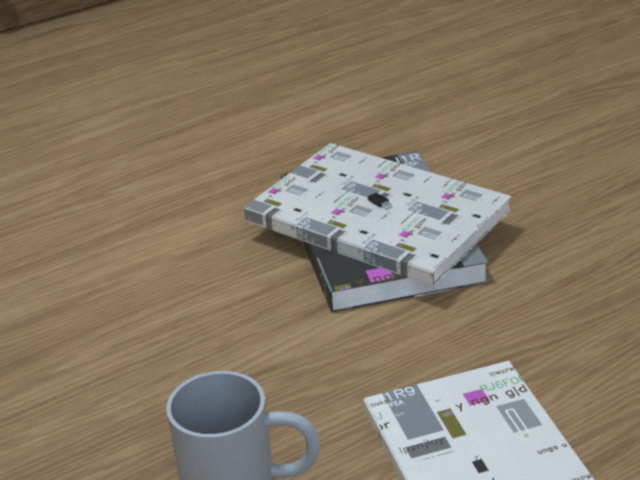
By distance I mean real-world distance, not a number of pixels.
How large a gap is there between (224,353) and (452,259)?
223 millimetres

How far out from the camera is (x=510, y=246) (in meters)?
1.130

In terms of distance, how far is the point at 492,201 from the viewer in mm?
1126

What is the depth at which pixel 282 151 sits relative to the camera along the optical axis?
4.306ft

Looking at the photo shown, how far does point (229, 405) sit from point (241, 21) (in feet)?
2.824

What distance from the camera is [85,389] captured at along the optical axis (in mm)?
992

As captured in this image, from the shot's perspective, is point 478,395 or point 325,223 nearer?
point 478,395

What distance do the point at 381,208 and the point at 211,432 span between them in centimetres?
32.8

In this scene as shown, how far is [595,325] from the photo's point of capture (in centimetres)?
102.1

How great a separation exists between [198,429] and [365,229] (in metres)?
0.297

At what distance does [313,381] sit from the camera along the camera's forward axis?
98.3 cm

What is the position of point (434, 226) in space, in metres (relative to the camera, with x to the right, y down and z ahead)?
(0.107, -0.013, 1.096)

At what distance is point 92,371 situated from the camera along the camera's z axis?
1011 mm

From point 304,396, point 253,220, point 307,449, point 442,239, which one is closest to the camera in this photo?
point 307,449

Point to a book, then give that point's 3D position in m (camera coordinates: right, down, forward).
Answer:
(370, 231), at (0.047, -0.008, 1.096)

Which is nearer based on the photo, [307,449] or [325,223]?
[307,449]

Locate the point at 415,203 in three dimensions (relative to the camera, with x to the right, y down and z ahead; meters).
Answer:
(0.092, -0.035, 1.132)

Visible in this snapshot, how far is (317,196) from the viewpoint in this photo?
1.153 meters
